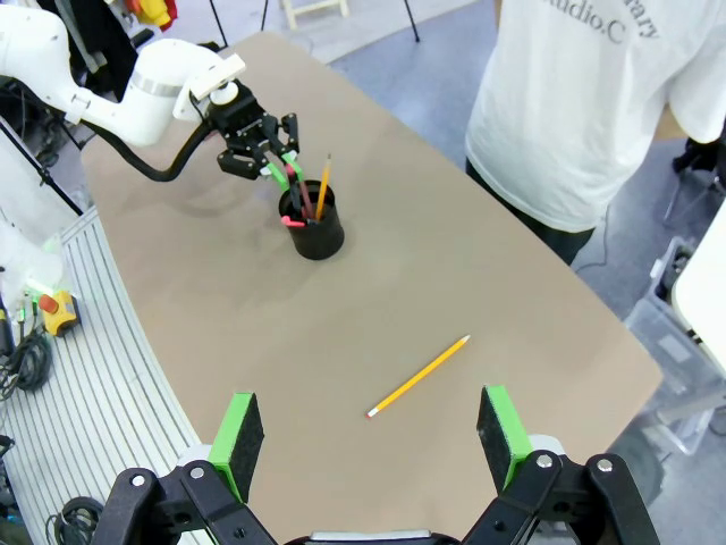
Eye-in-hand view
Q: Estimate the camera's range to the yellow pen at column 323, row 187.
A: 0.557 meters
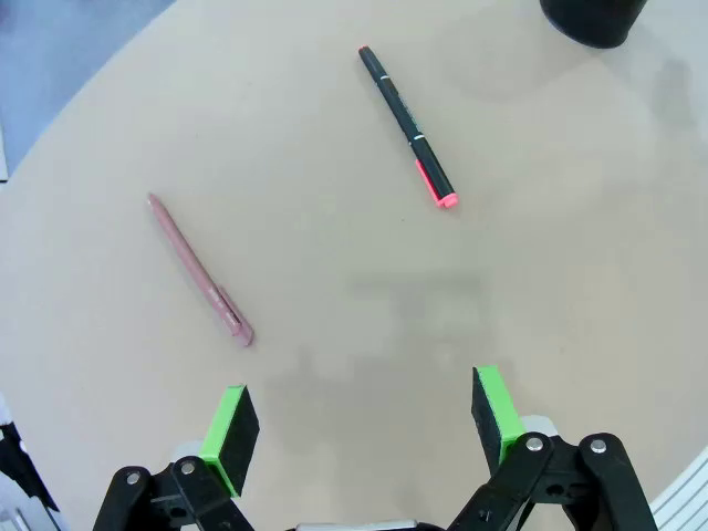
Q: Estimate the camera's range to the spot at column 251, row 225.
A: 0.270 meters
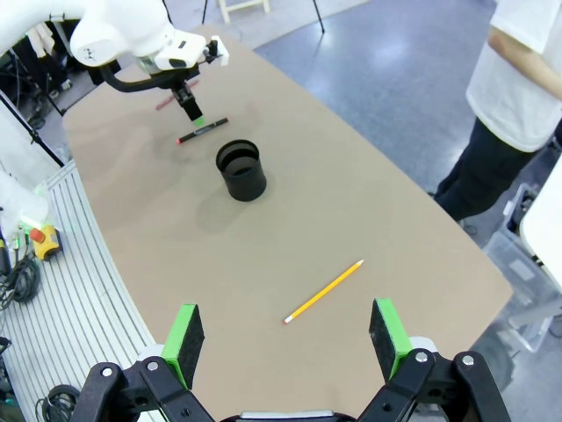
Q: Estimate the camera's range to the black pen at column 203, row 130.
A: 0.728 meters
